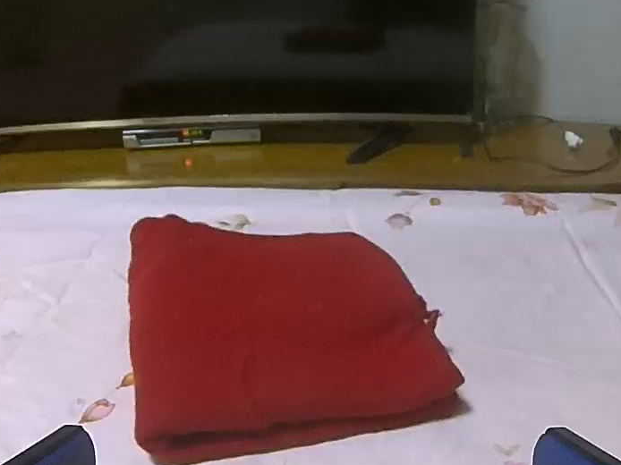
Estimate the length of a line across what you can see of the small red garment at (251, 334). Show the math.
True size ≈ 21.9 cm
Opposite edges: (130, 342), (434, 324)
Size in the image = √((434 − 130)² + (342 − 324)²) = 305 px
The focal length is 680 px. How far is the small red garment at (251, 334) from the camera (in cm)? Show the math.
Depth = focal length × true size ÷ size in the image = 680 × 21.9 ÷ 305 = 48.8 cm
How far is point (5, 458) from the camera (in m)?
0.398
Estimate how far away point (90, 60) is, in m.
1.180
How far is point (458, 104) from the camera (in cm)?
119.8
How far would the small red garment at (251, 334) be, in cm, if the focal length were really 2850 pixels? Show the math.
Depth = focal length × true size ÷ size in the image = 2850 × 21.9 ÷ 305 = 204.6 cm
